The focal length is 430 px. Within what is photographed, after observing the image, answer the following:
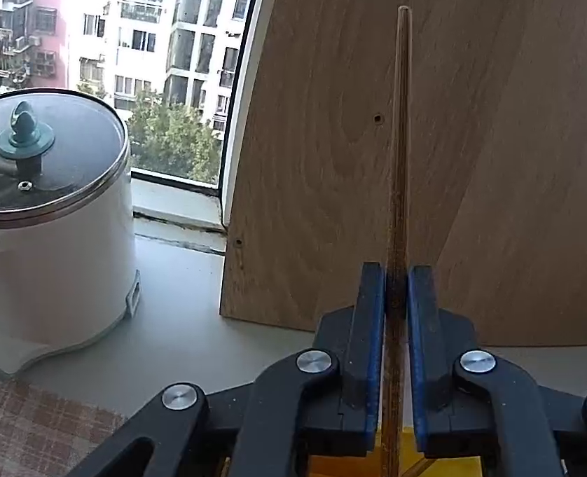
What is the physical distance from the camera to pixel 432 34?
25.1 centimetres

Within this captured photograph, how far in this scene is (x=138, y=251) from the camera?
0.42 meters

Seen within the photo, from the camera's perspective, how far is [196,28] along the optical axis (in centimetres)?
36.3

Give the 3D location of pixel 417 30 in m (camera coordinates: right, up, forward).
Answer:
(0.077, 0.136, 0.250)

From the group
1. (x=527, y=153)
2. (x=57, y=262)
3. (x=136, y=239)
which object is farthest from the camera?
(x=136, y=239)

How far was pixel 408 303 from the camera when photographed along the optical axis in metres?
0.10

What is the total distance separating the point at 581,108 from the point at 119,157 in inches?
13.70

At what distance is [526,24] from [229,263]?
0.960 ft

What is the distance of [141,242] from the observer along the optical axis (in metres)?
0.43

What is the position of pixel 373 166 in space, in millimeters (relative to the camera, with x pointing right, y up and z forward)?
(57, 52, 304)

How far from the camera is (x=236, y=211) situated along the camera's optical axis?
12.91 inches

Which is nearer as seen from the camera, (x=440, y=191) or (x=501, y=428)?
(x=501, y=428)

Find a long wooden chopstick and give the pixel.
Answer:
(401, 145)

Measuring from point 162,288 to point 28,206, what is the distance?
7.34 inches

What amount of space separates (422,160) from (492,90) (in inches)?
2.89

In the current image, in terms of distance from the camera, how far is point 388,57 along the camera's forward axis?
0.26 metres

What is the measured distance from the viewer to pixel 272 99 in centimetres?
28.1

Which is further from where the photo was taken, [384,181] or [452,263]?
[452,263]

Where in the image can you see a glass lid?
(12,175)
